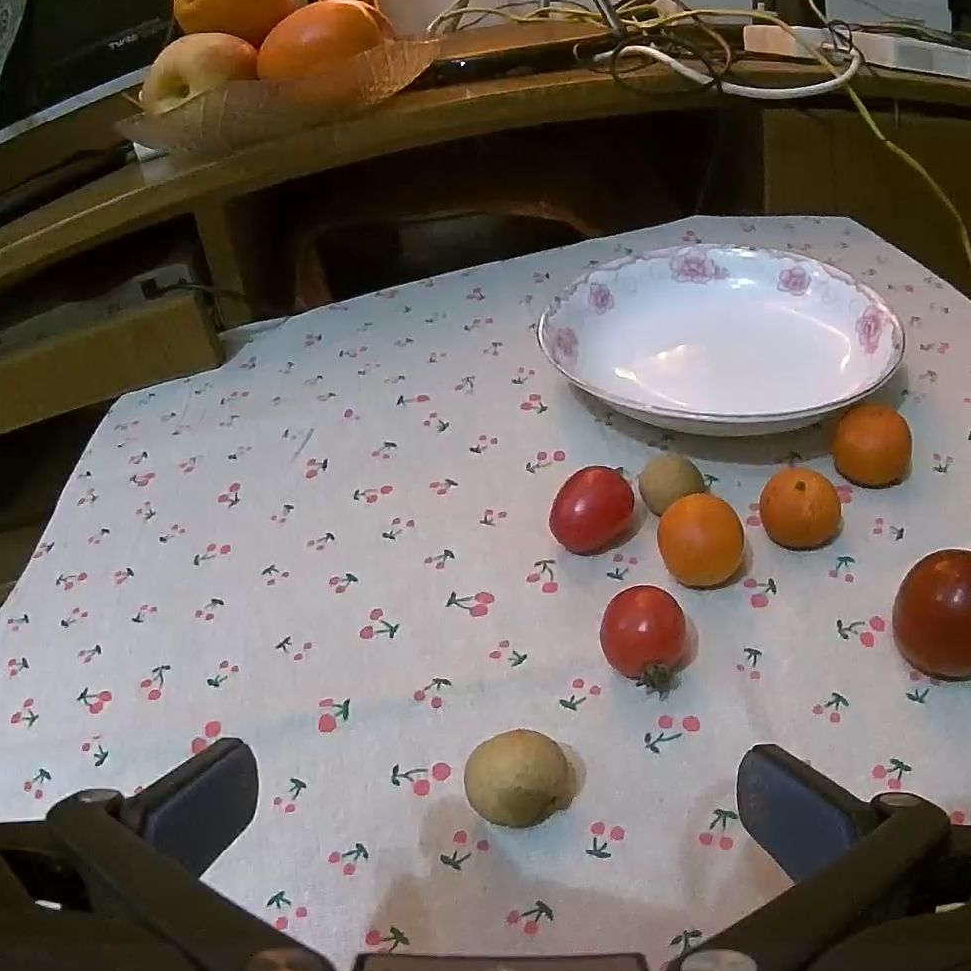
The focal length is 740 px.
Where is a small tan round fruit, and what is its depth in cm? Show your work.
Pixel: (520, 778)
Endpoints: (464, 791), (575, 766)
Size in the image = sqrt((575 - 464)^2 + (791 - 766)^2) = 114 px
Actual size ≈ 3.3 cm
Depth = focal length * actual size / size in the image = 740 * 3.3 / 114 = 21.4 cm
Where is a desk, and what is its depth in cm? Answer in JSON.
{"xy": [255, 563], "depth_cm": 31.1}
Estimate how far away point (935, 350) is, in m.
0.345
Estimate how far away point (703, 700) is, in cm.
22.9
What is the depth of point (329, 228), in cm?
50.8
